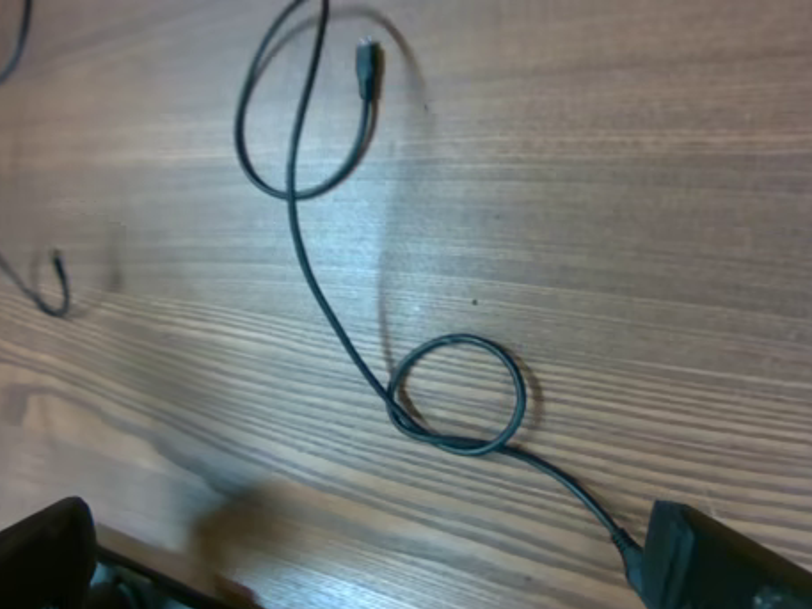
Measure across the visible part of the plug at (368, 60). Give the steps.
Actual size ≈ 4.4 cm
Opposite edges: (368, 38), (368, 100)
Apparent size = 100 - 38 = 62 px
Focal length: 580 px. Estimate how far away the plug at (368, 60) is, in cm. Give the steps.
Depth = focal length * actual size / apparent size = 580 * 4.4 / 62 = 41.2 cm
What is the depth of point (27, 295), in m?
0.599
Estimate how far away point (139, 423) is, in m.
0.508
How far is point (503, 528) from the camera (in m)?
0.354
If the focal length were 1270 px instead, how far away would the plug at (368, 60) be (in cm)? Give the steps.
Depth = focal length * actual size / apparent size = 1270 * 4.4 / 62 = 90.1 cm
